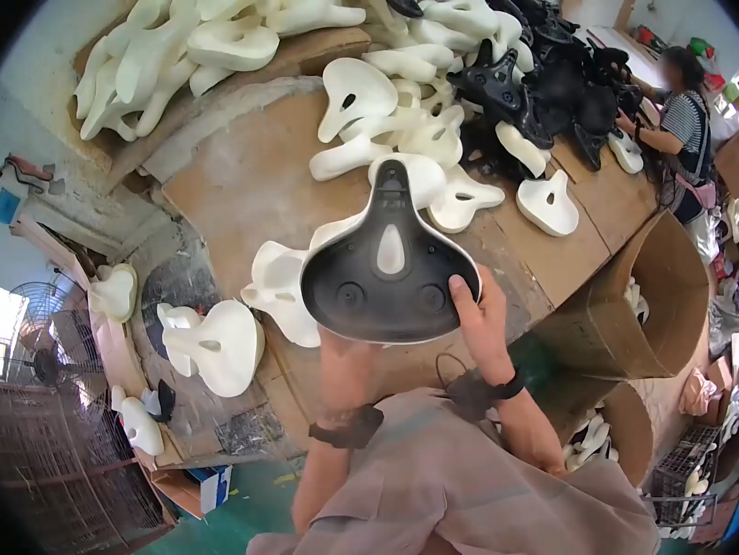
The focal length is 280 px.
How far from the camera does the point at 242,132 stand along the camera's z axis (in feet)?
2.14

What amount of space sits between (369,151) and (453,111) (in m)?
0.34

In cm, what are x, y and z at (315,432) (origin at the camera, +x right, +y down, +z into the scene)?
(-7.7, 21.5, 34.9)

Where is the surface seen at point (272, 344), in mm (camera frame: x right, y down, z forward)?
(-267, 183, 734)

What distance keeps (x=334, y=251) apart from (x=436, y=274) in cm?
13.3

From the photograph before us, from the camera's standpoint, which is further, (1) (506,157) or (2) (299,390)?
(1) (506,157)

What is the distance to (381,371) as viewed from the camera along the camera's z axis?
2.300ft

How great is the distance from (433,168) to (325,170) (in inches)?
10.82

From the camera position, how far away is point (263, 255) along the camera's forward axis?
0.72m

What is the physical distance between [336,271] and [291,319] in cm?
33.1

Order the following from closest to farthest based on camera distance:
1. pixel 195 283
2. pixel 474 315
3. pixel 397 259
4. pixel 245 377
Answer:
pixel 474 315 < pixel 397 259 < pixel 245 377 < pixel 195 283

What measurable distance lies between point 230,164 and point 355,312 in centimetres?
63.6

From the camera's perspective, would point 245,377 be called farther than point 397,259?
Yes

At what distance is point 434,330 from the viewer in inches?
13.65

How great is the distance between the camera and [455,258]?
1.091 ft

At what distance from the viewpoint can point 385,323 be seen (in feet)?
1.14

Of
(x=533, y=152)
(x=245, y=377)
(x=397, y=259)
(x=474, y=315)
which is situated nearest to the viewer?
(x=474, y=315)

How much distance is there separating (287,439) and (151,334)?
0.58 meters

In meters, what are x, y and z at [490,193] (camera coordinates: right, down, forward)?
(0.364, -0.255, 0.778)

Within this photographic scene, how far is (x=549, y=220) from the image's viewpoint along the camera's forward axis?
74.0 cm

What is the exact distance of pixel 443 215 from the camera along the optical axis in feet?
2.50

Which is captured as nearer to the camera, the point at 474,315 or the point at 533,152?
the point at 474,315

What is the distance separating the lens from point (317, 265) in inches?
13.77
